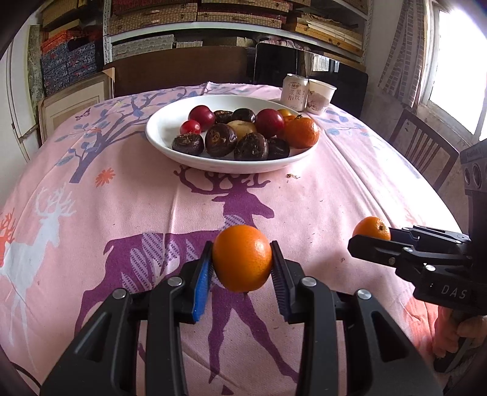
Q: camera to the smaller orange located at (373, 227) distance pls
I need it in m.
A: 0.120 m
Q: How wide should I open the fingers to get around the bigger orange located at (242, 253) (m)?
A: 0.034 m
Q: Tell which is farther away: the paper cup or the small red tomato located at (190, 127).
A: the paper cup
